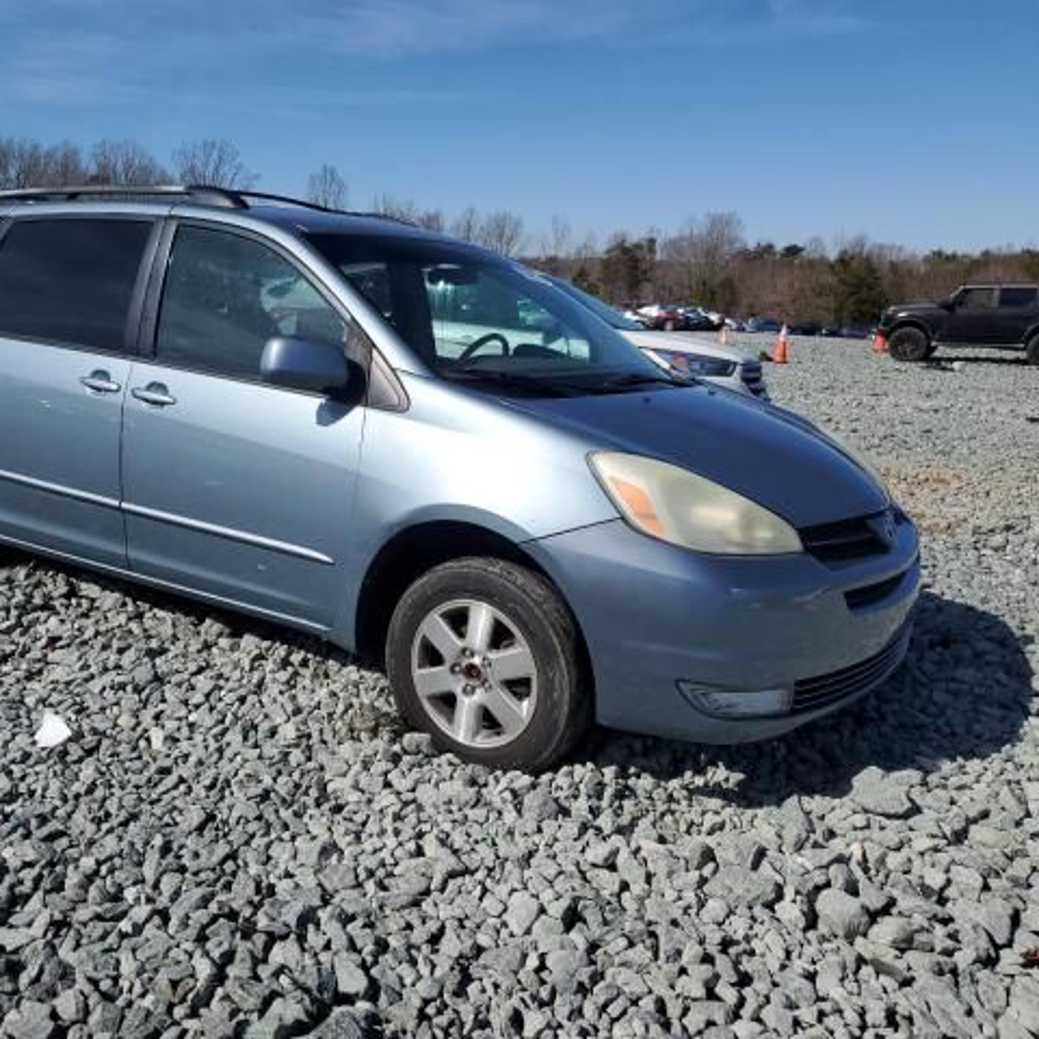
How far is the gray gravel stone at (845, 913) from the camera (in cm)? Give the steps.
Edges: (816, 913), (869, 913)
Real size ≈ 13.7 cm
Size in pixels = 869 − 816 = 53 px
Focal length ≈ 1080 px
Depth = focal length × real size ÷ size in pixels = 1080 × 13.7 ÷ 53 = 279.2 cm
